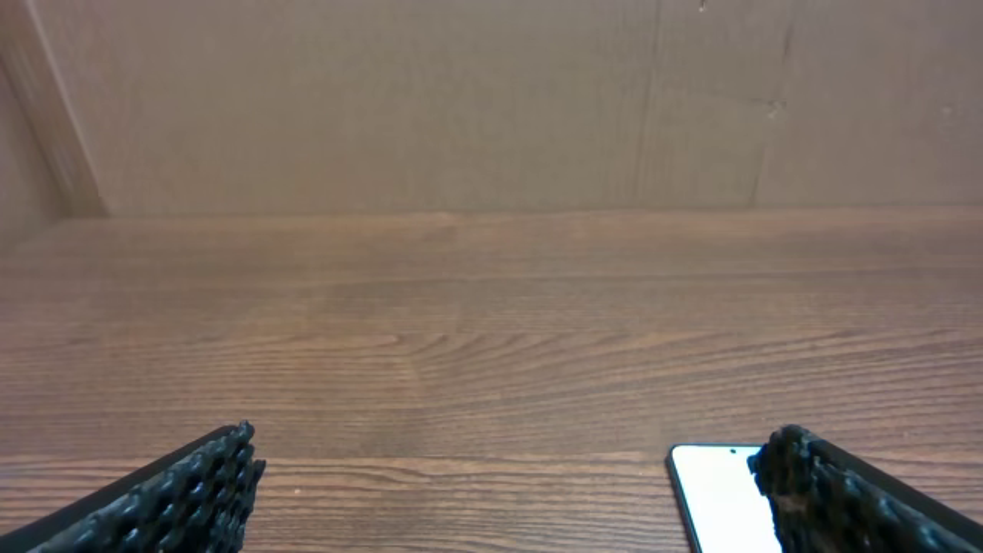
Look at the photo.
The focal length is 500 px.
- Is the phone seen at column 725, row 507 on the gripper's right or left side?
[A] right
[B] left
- A
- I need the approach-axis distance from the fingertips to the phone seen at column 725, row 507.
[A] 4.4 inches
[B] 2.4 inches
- A
